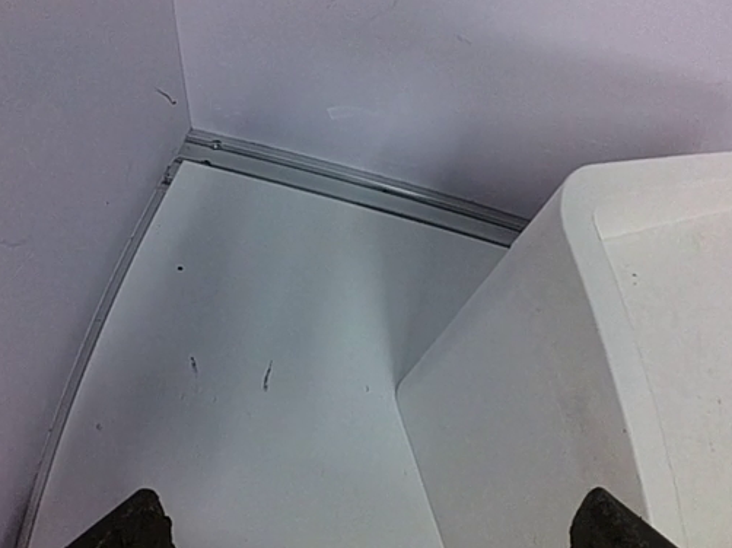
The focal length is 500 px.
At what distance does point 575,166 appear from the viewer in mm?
442

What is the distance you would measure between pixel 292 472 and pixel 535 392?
237mm

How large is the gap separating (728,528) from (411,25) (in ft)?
1.260

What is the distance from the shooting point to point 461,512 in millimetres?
296

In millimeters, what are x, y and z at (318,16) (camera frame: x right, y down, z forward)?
(-39, -209, 368)

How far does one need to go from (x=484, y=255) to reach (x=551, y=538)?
0.323m

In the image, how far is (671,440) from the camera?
6.41 inches

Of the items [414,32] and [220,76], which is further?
[220,76]

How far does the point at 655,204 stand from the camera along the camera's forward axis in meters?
0.189

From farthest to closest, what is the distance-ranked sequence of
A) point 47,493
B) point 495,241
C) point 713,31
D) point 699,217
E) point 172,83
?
point 495,241 → point 172,83 → point 47,493 → point 713,31 → point 699,217

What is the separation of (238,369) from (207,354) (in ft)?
0.094

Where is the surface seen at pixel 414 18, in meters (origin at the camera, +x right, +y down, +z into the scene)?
(0.037, -0.199, 0.353)

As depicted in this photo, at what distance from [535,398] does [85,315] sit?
1.190ft

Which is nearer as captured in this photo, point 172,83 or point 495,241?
point 172,83

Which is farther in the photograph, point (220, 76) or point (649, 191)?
point (220, 76)

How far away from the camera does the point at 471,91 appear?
0.401 meters

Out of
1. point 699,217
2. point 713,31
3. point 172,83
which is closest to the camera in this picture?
point 699,217

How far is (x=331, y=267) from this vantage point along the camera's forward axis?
450mm

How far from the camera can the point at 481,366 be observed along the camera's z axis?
23.6 centimetres

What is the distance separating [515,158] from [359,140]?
0.500 feet

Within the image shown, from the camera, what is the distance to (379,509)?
35.9 centimetres

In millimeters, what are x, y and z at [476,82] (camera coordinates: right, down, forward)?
(92, -161, 392)

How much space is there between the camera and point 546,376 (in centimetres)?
18.3
